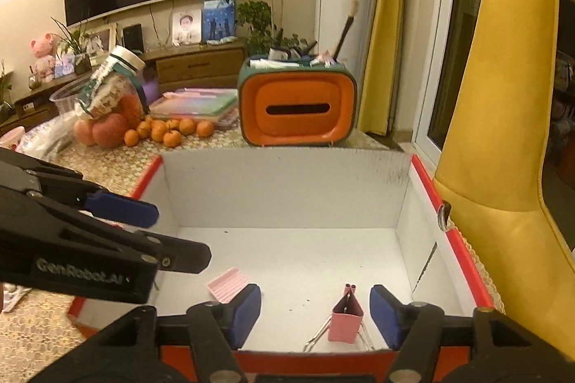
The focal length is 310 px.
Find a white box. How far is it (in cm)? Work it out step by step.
Position in the image: (281, 177)
Opposite edges: (308, 148), (315, 331)
Apparent size = √((315 - 308)² + (331 - 148)²) = 183 px
Real size ≈ 18.2 cm
Distance from the camera = focal length · real size / apparent size = 310 · 18.2 / 183 = 30.8 cm
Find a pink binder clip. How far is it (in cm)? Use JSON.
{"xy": [346, 316], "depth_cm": 23.0}
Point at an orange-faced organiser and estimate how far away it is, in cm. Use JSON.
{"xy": [298, 110], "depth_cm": 46.9}
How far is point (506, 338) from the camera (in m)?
0.070
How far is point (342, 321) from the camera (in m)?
0.235
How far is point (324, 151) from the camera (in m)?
0.308
